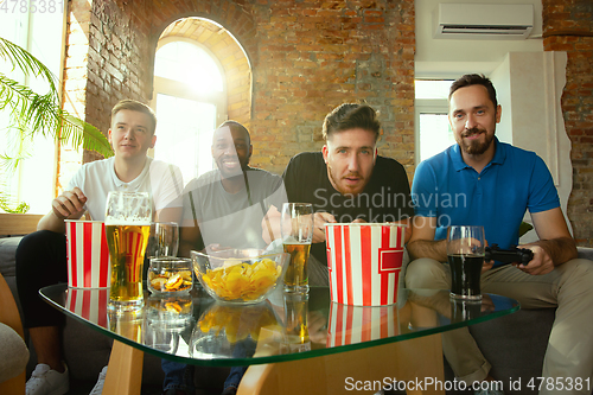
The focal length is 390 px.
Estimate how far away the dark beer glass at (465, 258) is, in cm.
71.9
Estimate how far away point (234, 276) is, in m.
0.646
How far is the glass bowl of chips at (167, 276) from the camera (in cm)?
73.1
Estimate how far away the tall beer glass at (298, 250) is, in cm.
73.7
